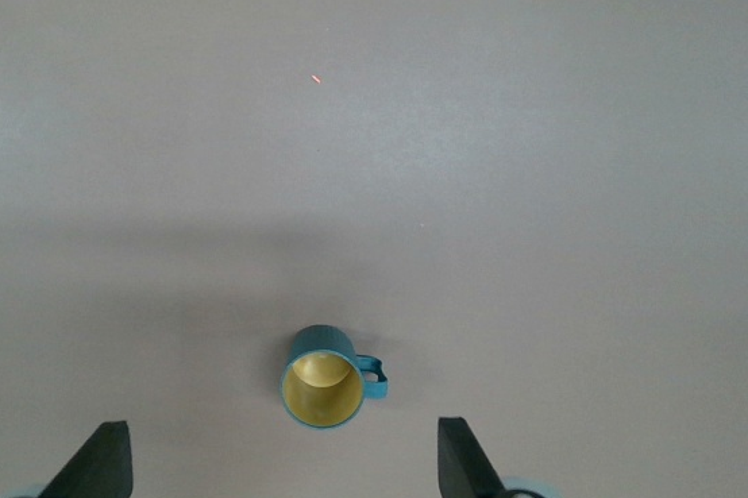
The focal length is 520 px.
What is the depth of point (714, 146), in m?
0.559
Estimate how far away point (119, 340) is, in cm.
60.0
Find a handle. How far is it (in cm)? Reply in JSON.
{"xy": [371, 365], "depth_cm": 56.5}
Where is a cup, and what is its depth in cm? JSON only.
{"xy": [326, 388], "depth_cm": 58.5}
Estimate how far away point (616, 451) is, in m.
0.602
